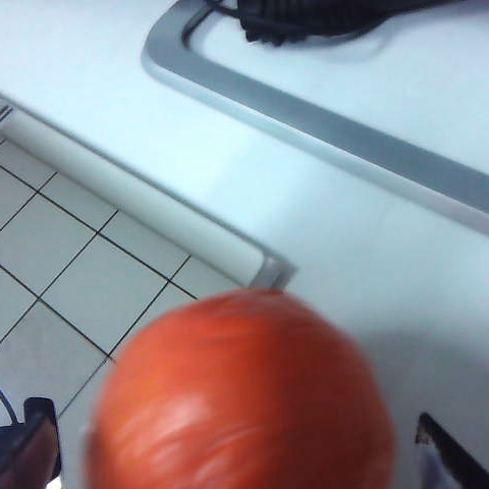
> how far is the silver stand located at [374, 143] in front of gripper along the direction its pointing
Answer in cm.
About 12.9 cm
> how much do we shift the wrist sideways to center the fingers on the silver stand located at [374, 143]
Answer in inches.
Right: 1.9 in
